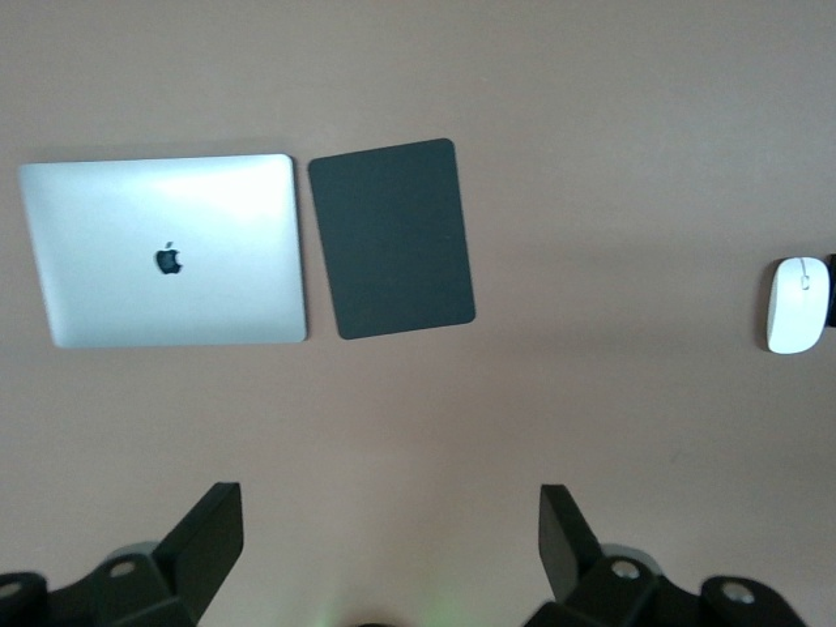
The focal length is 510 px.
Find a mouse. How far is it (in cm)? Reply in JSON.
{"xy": [800, 299], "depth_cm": 56.2}
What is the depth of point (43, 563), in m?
0.674
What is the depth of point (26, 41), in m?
0.532
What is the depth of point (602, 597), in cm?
9.5
